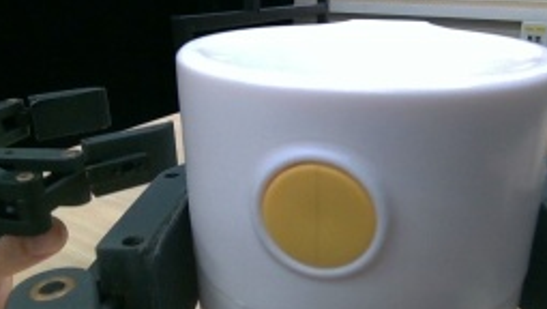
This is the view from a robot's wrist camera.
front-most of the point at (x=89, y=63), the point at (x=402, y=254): The point at (x=402, y=254)
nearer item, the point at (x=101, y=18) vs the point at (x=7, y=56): The point at (x=7, y=56)
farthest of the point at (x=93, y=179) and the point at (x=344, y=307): The point at (x=93, y=179)
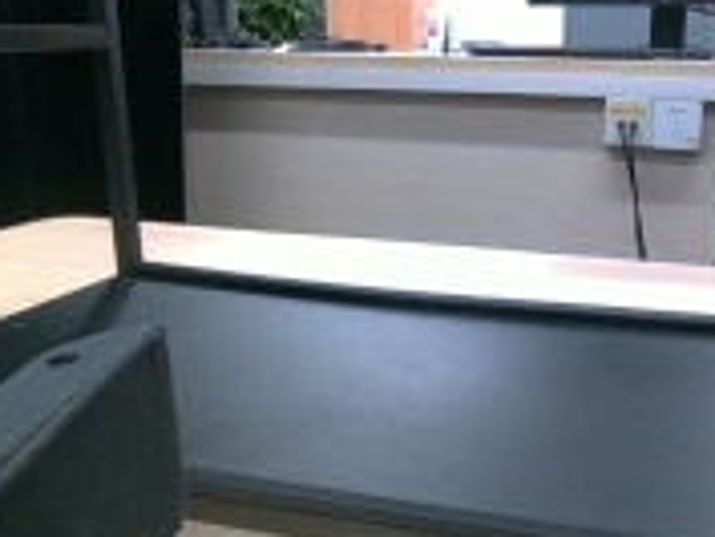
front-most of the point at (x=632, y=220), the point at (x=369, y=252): The point at (x=369, y=252)
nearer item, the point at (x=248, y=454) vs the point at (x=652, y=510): The point at (x=652, y=510)
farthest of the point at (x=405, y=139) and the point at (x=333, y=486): The point at (x=405, y=139)
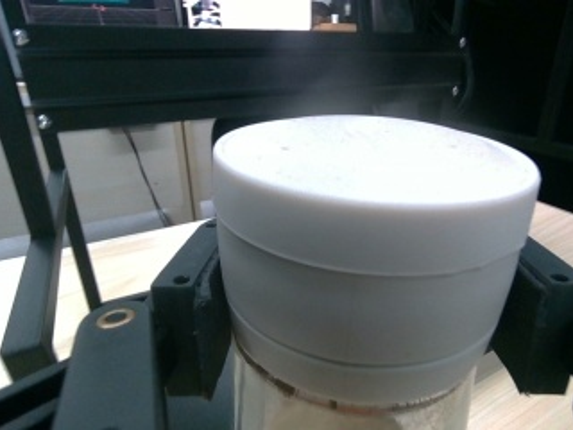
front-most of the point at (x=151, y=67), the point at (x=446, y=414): The point at (x=446, y=414)
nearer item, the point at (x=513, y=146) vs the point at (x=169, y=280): The point at (x=169, y=280)
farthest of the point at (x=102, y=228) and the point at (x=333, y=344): The point at (x=102, y=228)
